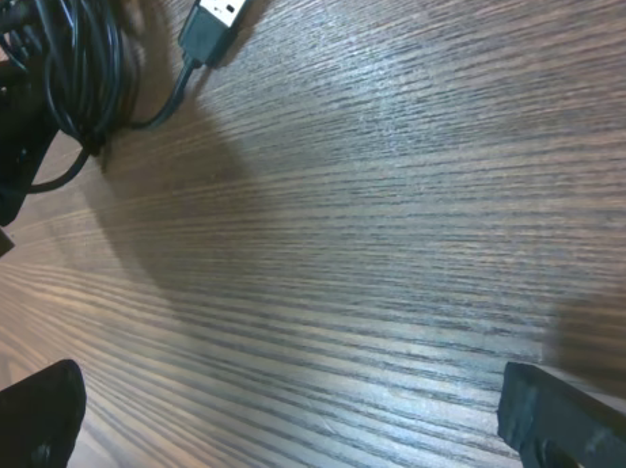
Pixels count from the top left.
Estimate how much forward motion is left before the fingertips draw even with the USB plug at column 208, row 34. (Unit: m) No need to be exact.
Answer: 0.09 metres
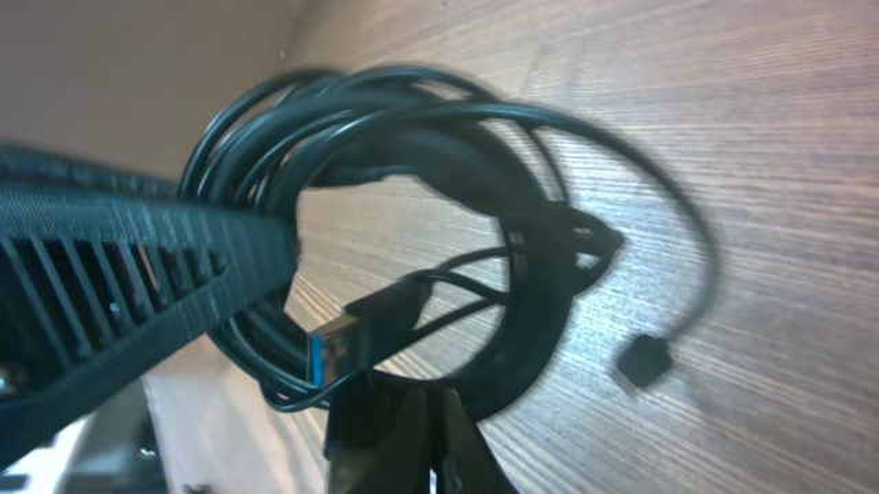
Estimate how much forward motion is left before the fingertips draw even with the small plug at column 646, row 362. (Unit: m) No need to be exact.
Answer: 0.08 metres
